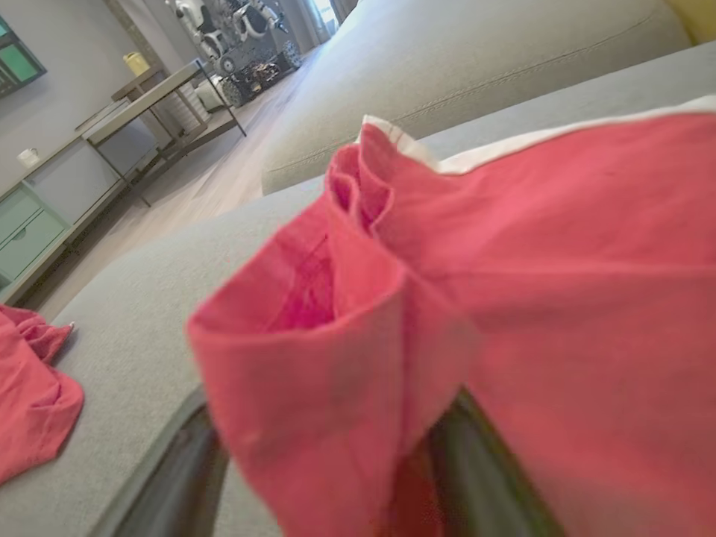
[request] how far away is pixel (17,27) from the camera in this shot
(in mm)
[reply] 2196
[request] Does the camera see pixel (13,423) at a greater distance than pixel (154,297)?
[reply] no
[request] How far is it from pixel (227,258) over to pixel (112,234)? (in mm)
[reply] 2212
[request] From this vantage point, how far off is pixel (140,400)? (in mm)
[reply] 211
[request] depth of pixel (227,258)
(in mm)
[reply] 301
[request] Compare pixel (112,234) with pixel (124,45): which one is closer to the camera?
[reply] pixel (112,234)
